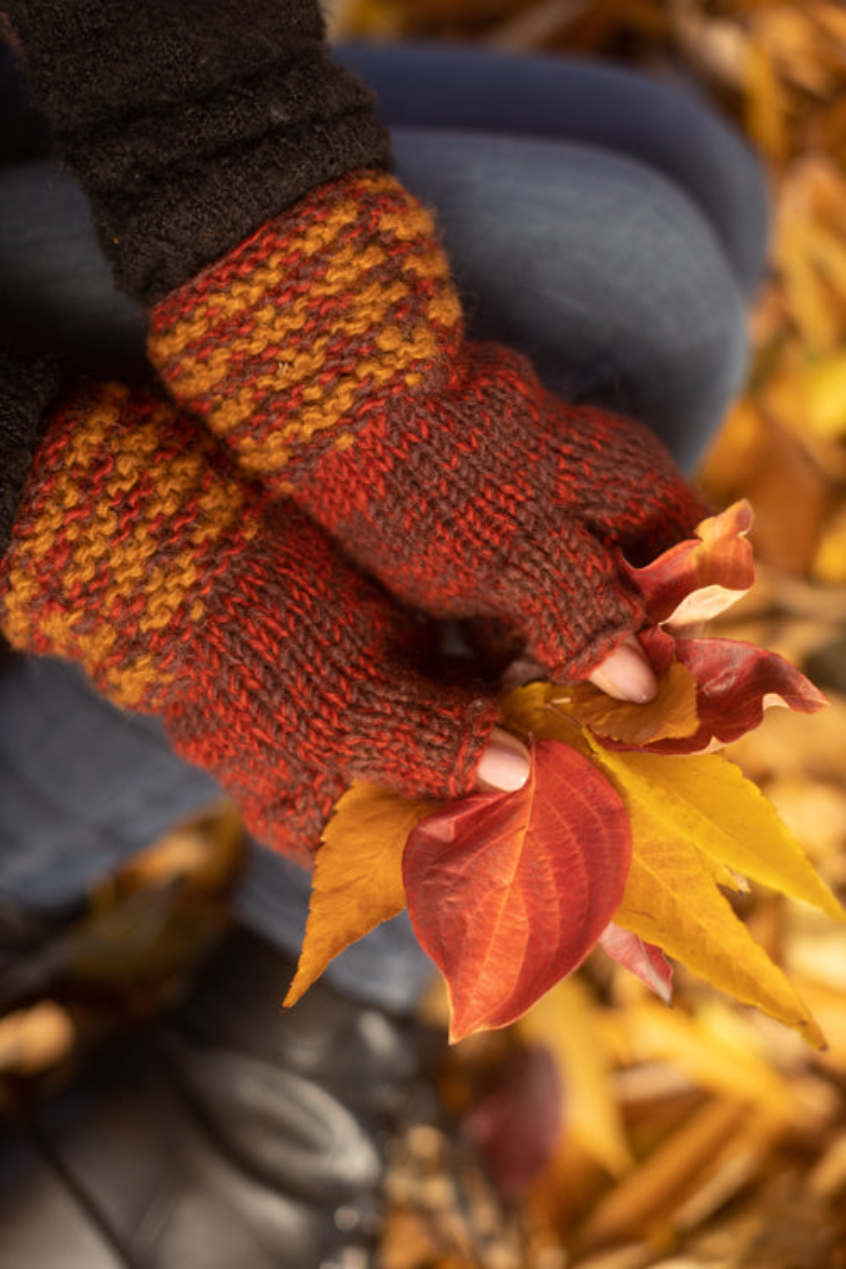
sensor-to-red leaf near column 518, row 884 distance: 337mm
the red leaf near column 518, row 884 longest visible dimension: 89mm
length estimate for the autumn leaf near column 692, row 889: 99mm
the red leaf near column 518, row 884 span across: 61mm
